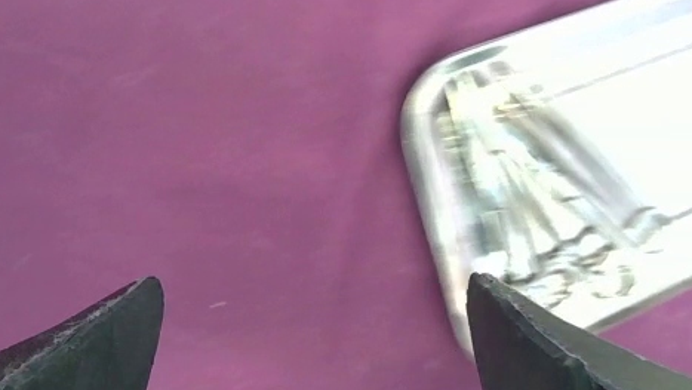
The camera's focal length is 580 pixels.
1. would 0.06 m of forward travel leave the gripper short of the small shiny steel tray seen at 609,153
Yes.
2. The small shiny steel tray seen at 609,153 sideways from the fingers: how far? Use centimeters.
14.6 cm right.
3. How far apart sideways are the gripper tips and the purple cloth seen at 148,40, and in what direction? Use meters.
0.070 m left.
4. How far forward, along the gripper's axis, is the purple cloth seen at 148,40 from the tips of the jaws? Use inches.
4.6 in.
